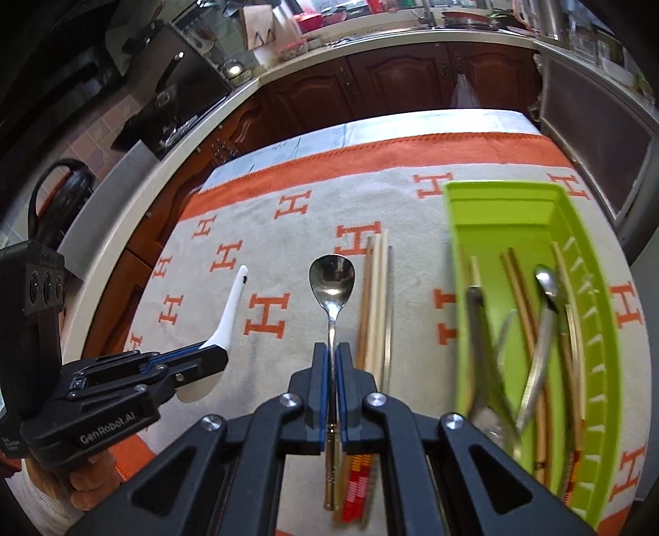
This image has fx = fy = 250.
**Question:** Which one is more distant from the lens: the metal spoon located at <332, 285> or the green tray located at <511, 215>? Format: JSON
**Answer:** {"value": "green tray"}

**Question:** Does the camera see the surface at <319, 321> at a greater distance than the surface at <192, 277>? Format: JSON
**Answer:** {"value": false}

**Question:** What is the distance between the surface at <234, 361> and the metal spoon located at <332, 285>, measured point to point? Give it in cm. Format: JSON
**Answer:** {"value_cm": 13.7}

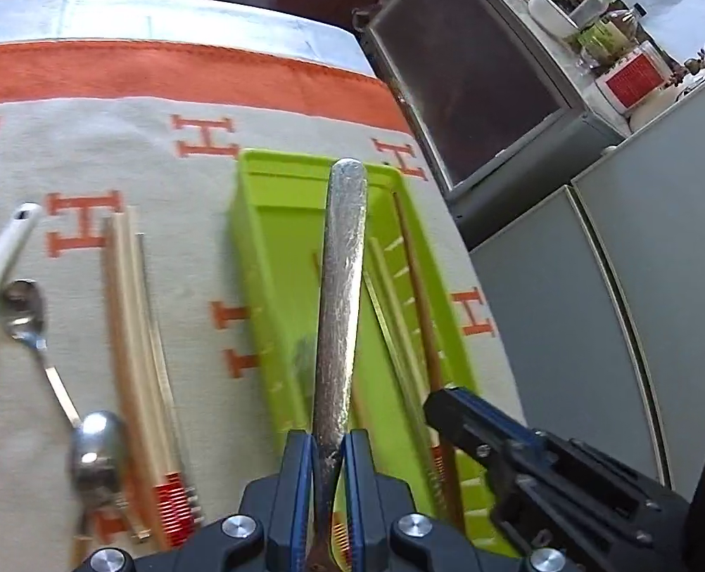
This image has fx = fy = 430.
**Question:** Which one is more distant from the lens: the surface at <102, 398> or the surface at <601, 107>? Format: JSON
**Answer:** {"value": "surface at <601, 107>"}

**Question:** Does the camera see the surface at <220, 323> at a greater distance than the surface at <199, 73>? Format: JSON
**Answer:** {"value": false}

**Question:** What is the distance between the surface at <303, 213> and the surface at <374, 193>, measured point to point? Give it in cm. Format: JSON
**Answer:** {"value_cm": 5.3}

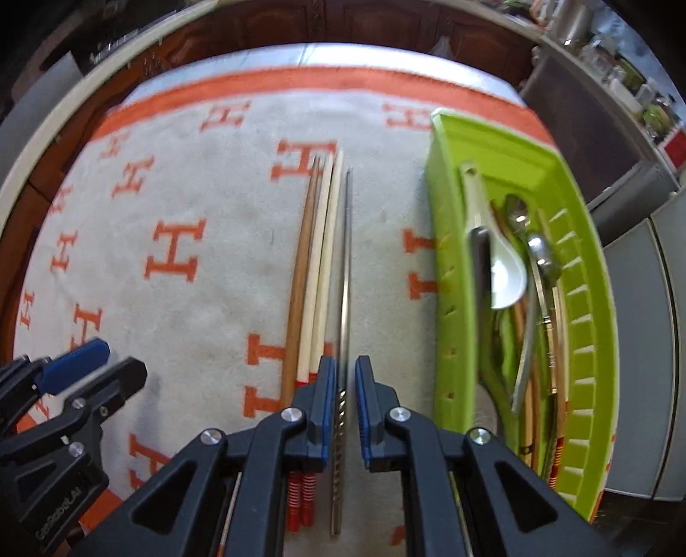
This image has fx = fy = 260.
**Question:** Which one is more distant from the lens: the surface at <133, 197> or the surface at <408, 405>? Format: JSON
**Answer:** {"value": "surface at <133, 197>"}

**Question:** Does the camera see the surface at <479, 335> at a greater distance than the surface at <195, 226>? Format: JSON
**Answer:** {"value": false}

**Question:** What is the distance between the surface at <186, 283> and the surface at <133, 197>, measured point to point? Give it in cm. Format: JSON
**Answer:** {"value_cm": 11.9}

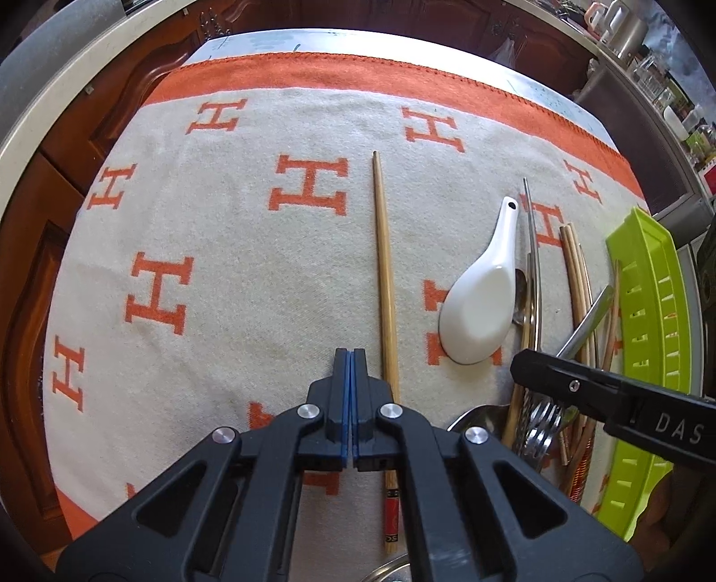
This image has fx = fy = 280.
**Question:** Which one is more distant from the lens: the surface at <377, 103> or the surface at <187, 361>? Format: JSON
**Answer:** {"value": "surface at <377, 103>"}

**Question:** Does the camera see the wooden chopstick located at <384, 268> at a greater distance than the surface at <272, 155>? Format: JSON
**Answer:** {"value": false}

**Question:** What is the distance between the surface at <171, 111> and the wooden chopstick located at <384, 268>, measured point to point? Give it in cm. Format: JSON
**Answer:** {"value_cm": 24.3}

